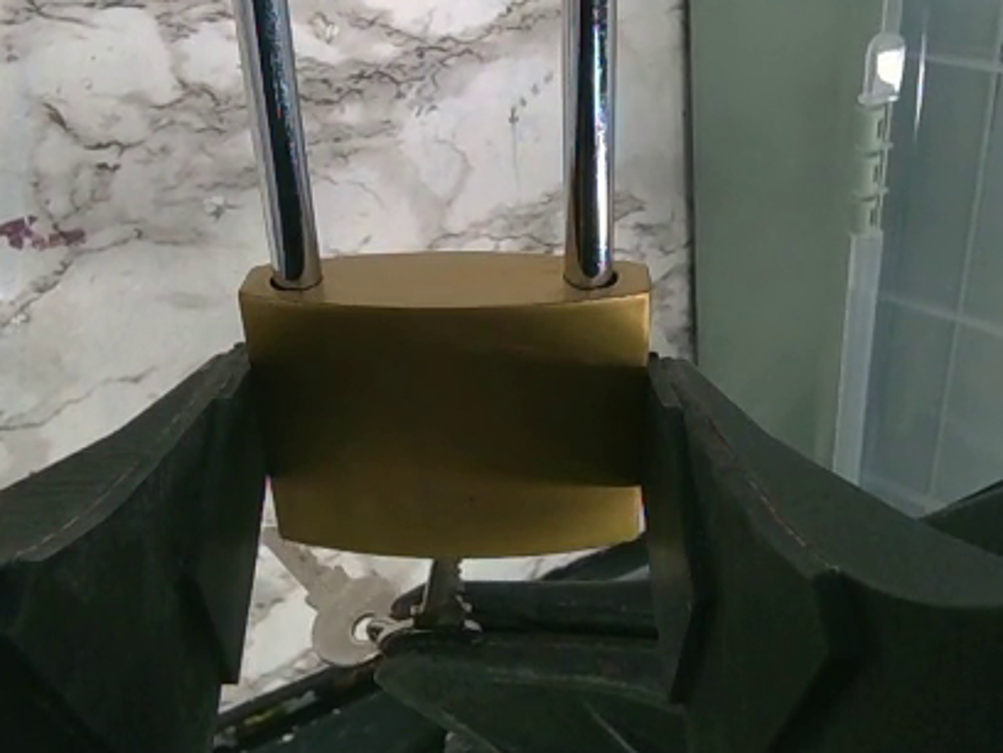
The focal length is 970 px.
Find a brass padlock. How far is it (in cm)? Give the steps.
Position in the image: (451, 399)
Opposite edges: (256, 139), (610, 128)
Size in the image = √((610 - 256)² + (139 - 128)²) = 354 px
True size ≈ 4.5 cm
Distance from the camera = focal length · true size / size in the image = 970 · 4.5 / 354 = 12.3 cm
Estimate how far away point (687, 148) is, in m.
0.485
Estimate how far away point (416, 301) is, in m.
0.133
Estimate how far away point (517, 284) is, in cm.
13.7
